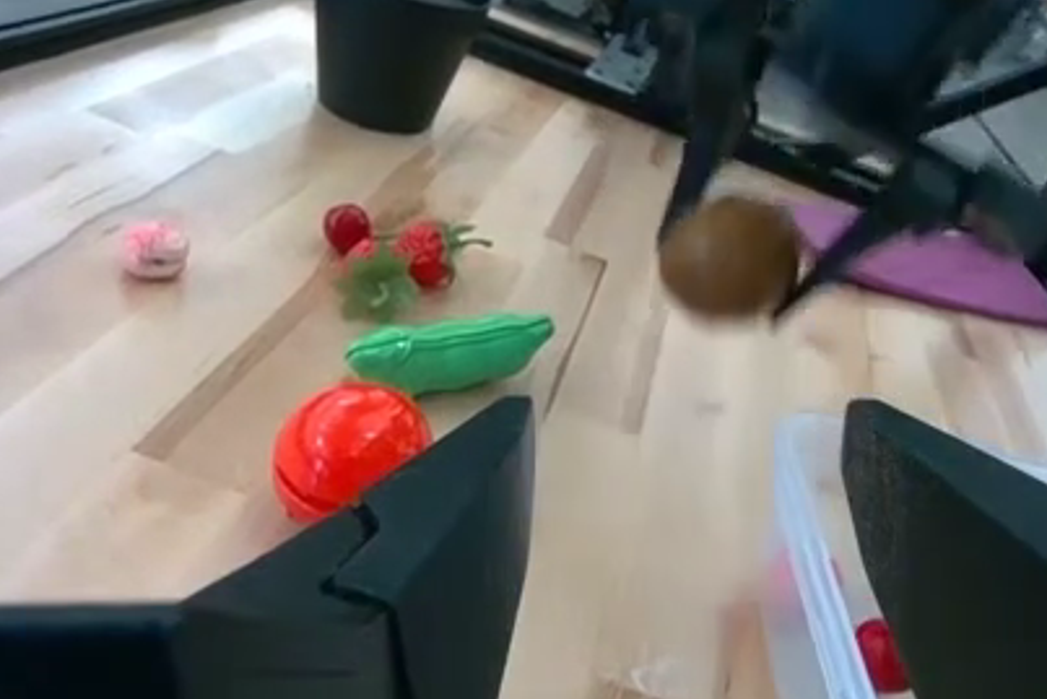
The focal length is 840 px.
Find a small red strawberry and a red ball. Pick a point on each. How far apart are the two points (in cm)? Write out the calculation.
Small red strawberry: at (344, 216), depth ≈ 43.0 cm
Red ball: at (357, 430), depth ≈ 28.4 cm
Offset across the image ≈ 9.9 cm
Depth offset = 43.0 − 28.4 = 14.6 cm
Total distance = √(offset across the image² + depth offset²) = √(9.9² + 14.6²) = 17.6 cm
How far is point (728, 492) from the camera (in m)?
0.38
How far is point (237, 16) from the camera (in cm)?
65.5
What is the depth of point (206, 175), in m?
0.45
